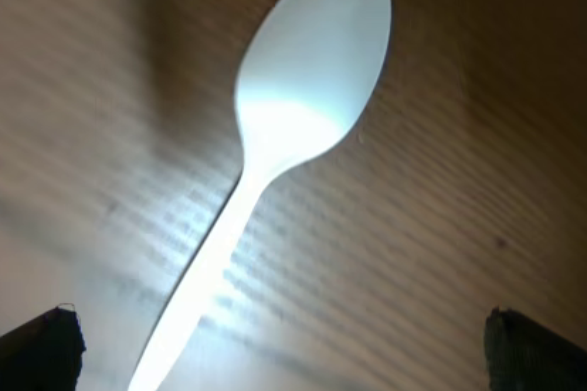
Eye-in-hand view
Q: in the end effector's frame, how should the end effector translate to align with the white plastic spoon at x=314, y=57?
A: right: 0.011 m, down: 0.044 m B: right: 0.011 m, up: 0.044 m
B
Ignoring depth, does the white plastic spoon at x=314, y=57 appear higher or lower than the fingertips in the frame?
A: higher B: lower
A
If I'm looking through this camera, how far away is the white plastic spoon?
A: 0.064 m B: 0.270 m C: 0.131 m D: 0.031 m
C
